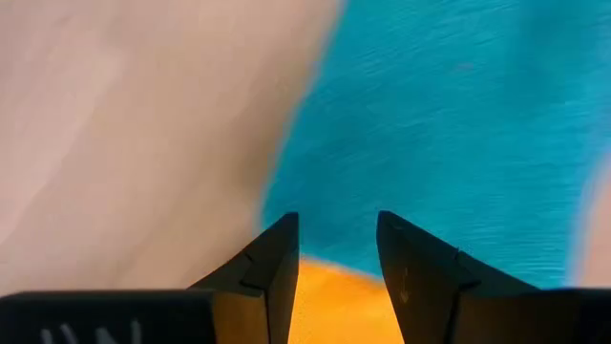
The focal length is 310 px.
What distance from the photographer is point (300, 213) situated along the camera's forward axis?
14.1cm

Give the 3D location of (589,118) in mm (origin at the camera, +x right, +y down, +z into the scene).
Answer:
(127, -25, 138)

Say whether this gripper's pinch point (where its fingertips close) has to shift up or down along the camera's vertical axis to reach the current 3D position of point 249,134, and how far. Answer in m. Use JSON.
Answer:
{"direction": "up", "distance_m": 0.036}

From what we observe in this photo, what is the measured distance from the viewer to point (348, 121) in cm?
13.2

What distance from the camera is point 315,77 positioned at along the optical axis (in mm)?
128

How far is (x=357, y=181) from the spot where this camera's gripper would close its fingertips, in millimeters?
35

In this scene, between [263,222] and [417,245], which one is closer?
[417,245]

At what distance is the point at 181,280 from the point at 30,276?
0.069 metres

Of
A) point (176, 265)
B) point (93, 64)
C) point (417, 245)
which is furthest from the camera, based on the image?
point (176, 265)

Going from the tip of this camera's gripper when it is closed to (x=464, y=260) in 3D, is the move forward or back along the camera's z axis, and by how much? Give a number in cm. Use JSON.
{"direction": "back", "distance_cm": 3.9}

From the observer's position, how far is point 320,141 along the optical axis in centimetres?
13.4

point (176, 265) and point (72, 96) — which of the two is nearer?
point (72, 96)

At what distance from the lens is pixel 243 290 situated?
0.057m

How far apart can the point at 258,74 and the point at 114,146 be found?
0.068m

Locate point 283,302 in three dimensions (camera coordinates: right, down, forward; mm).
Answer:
(-7, 35, 84)

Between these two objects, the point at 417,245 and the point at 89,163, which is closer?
the point at 417,245

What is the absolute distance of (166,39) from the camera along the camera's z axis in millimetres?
120

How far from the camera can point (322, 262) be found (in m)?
0.149

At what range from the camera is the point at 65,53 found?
119mm

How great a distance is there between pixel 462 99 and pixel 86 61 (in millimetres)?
154

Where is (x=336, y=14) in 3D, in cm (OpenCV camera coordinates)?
(1.1, -6.4, 12.2)

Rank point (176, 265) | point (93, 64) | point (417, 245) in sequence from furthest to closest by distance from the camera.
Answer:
point (176, 265)
point (93, 64)
point (417, 245)

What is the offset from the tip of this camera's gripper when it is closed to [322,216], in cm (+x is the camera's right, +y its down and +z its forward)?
(-0.4, 0.0, 3.3)

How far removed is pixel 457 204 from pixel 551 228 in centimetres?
5.2

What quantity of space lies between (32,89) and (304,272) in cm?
13.8

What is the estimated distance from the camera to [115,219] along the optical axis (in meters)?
0.138

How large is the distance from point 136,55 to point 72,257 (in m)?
0.097
